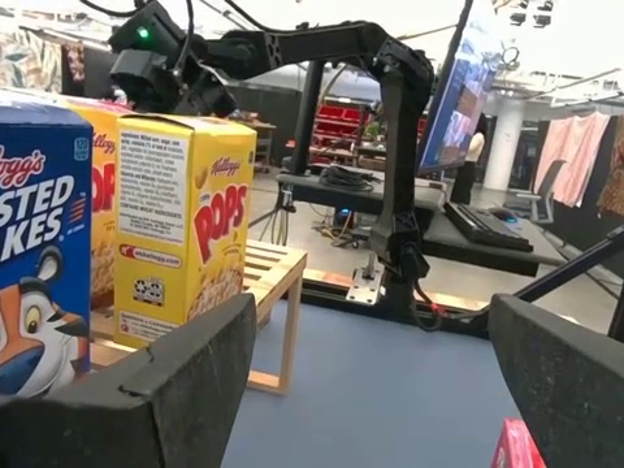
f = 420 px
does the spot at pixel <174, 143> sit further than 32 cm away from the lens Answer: No
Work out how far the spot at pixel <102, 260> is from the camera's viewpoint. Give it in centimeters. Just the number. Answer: 25.6
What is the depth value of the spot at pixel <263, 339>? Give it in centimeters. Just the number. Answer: 59.6
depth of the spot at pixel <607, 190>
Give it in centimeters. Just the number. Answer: 437.5
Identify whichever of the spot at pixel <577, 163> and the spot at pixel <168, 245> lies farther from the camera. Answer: spot at pixel <577, 163>
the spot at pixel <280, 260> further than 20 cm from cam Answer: Yes
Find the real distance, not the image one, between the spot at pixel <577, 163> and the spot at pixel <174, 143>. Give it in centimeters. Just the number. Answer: 533.4
